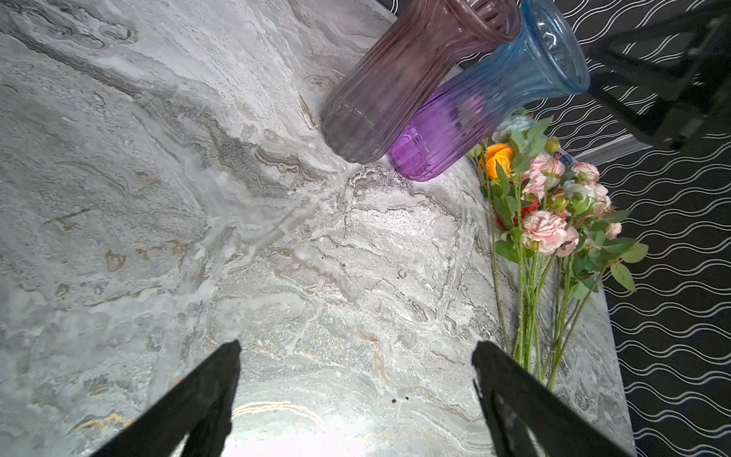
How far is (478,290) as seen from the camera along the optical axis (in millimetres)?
412

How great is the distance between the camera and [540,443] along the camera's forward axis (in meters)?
0.067

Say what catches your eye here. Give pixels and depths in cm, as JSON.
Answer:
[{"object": "flowers", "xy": [542, 222], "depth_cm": 43.1}]

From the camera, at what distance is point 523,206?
471mm

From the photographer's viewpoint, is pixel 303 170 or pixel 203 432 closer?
pixel 203 432

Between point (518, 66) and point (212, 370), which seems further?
point (518, 66)

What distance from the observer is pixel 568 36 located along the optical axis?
0.834 ft

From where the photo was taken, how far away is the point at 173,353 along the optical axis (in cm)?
21.6

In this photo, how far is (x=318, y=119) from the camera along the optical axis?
0.350m

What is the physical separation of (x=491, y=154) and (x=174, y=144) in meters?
0.496

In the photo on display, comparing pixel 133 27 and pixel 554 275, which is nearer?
pixel 133 27

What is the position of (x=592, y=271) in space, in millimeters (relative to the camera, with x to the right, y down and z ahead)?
(484, 108, 530)

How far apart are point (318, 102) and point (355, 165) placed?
0.096 meters

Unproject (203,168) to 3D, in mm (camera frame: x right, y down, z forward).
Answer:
(-162, -46, 265)

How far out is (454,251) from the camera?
410mm

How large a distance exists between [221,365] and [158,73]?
311 mm

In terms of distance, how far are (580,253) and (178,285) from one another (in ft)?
2.435

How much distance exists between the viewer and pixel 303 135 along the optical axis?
332 mm
